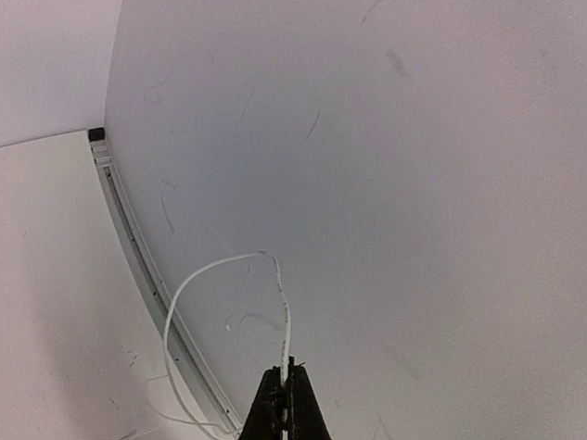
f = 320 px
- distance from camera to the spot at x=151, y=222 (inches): 16
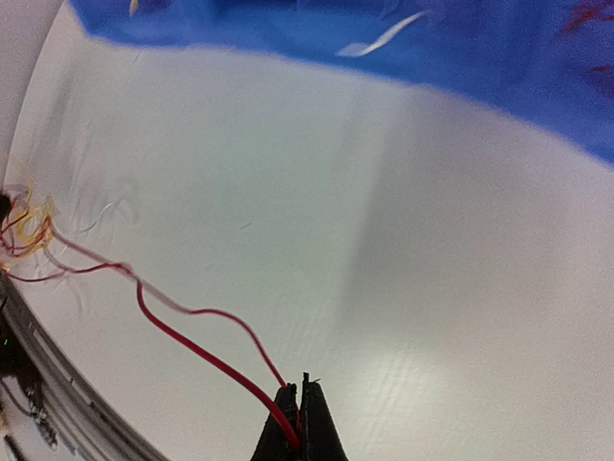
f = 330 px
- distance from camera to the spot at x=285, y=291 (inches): 7
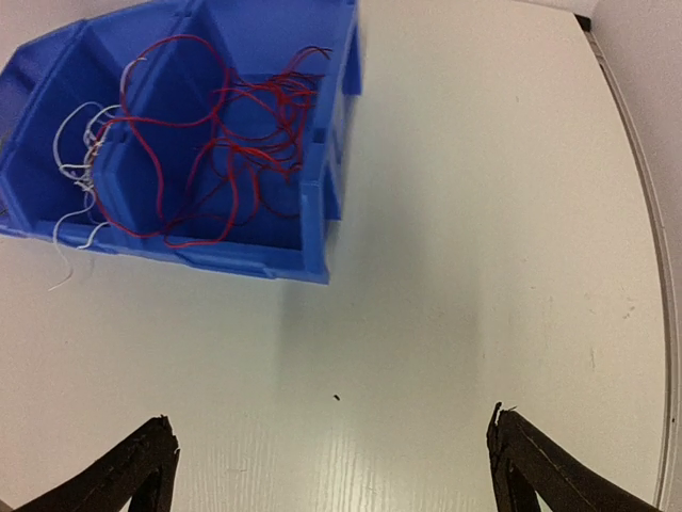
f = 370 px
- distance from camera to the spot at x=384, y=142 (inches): 13
